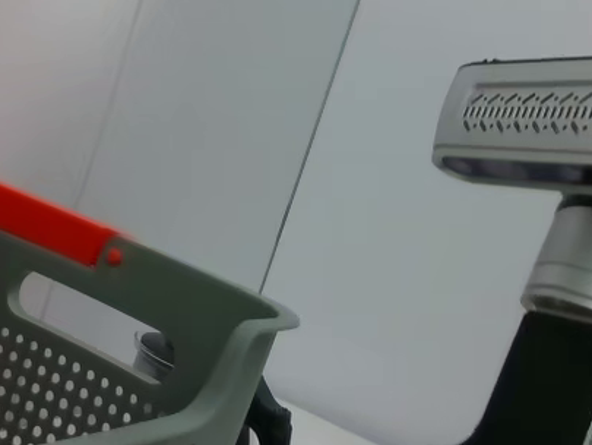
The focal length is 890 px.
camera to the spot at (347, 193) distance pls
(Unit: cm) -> About 96.2 cm.
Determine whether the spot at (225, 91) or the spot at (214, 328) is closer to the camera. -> The closer one is the spot at (214, 328).
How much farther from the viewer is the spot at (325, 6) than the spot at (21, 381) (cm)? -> Around 41.2 cm, I think.
